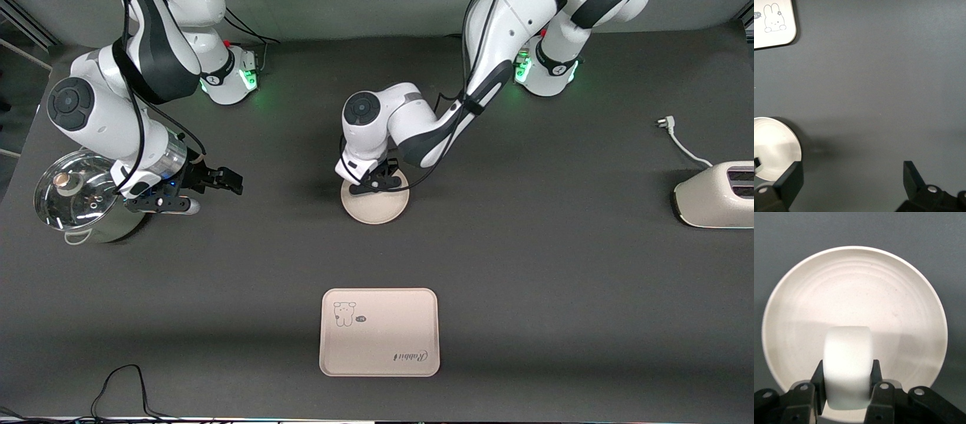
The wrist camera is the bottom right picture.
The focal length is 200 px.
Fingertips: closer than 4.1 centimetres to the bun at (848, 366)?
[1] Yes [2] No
[1]
